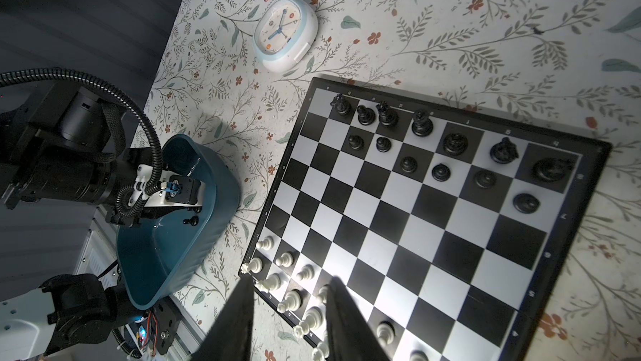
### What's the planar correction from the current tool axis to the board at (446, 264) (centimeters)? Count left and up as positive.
(-14.7, -10.0)

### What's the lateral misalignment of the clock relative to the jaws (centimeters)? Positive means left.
+0.5

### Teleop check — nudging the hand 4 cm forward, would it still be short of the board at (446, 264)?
yes

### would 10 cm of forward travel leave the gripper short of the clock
yes

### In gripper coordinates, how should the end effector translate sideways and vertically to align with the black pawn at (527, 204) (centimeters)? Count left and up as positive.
(-18.9, -3.2)

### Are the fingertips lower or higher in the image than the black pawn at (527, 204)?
lower

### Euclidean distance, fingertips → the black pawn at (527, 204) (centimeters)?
21.2

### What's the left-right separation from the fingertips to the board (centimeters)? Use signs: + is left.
-14.7

